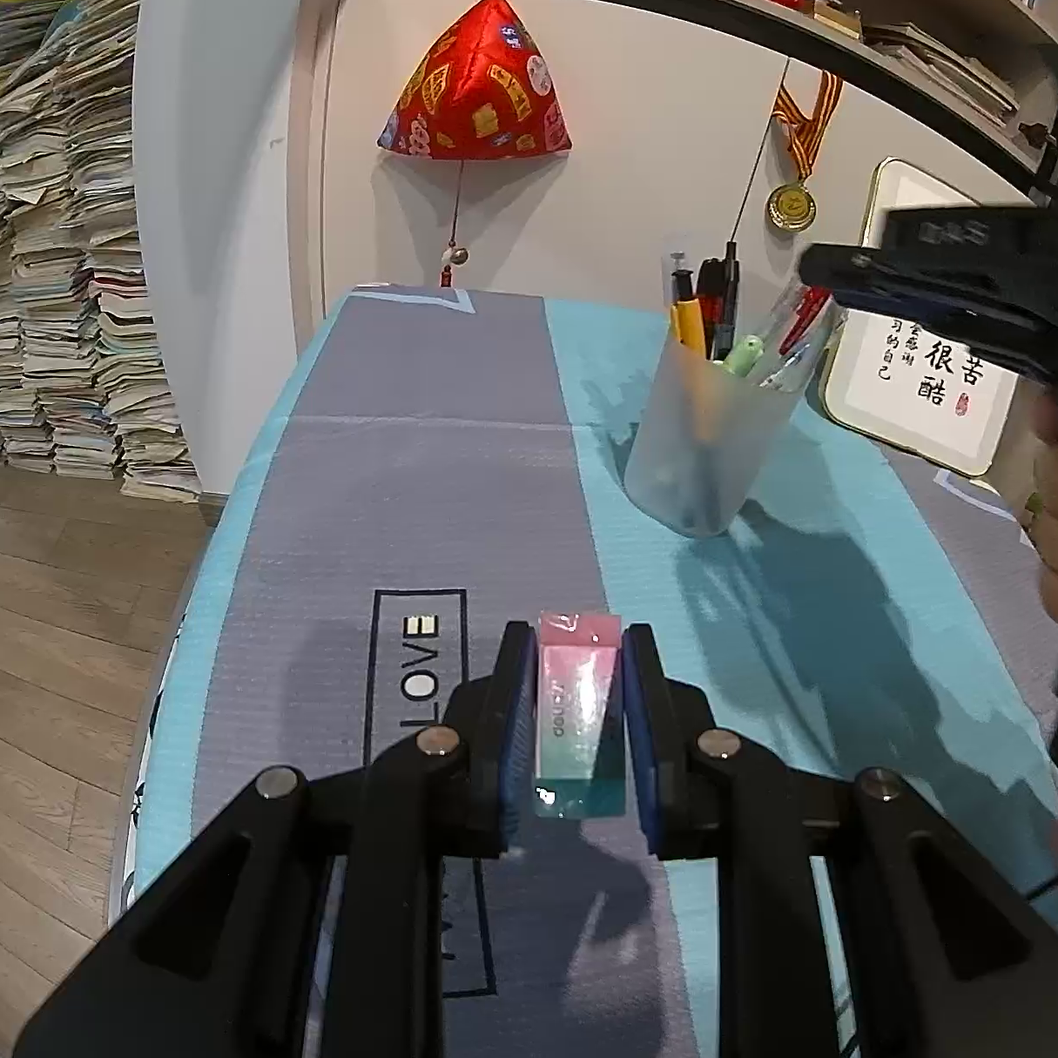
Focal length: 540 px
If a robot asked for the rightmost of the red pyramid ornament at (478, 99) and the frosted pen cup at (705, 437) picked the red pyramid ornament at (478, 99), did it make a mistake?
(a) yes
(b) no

a

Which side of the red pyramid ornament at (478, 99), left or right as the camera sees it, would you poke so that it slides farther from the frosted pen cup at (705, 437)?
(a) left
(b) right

b

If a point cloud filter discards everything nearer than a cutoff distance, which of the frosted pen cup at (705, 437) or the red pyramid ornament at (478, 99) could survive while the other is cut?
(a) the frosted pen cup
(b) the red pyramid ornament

b

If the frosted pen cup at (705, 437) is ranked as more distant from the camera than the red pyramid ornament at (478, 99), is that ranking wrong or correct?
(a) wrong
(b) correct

a

